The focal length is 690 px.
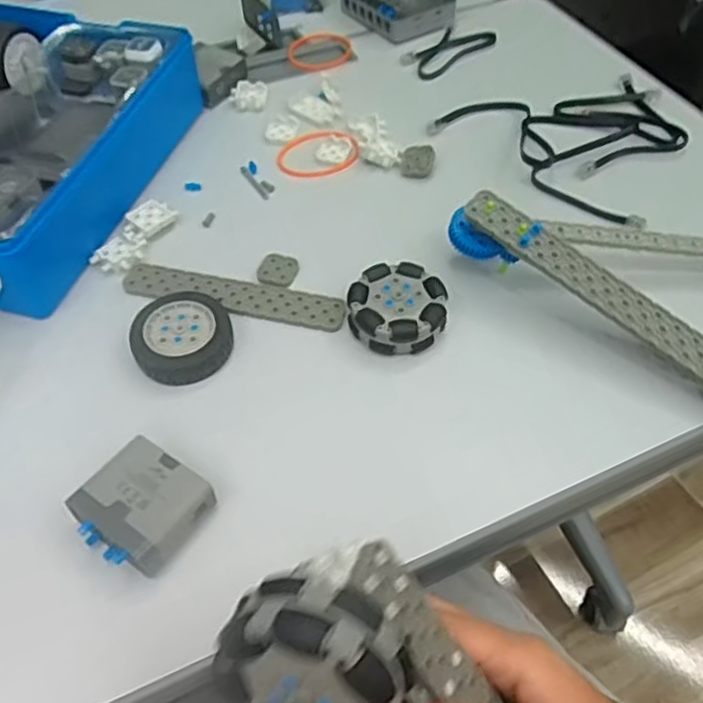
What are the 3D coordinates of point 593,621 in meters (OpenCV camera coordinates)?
(0.318, 0.355, 0.904)

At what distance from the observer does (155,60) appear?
1.706 ft

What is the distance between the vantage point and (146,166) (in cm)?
52.6

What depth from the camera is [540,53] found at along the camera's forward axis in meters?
0.632

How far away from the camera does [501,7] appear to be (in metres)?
0.669

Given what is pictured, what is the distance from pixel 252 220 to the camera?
503mm

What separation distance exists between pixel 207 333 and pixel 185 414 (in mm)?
50

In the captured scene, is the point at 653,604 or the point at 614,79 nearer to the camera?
the point at 614,79

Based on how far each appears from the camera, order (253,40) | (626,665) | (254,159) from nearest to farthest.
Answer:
(254,159)
(253,40)
(626,665)

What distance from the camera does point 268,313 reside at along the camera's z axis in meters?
0.445

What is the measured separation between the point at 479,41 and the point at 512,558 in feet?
2.536

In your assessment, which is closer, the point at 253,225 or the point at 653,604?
the point at 253,225

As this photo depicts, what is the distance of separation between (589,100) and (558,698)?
501mm

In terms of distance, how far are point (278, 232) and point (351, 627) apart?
13.28 inches

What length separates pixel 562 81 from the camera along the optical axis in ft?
2.012

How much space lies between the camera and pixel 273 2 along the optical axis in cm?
69.6

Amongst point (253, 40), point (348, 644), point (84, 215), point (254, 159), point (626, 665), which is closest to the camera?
point (348, 644)

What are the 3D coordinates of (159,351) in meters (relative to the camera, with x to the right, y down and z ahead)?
(-0.114, 0.000, 0.410)

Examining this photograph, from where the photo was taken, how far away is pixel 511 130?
555 mm

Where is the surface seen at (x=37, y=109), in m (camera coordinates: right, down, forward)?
(-0.247, -0.190, 0.541)

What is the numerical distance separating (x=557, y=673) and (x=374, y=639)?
0.315ft

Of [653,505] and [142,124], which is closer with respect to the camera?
[142,124]

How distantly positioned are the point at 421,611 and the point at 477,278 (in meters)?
0.267
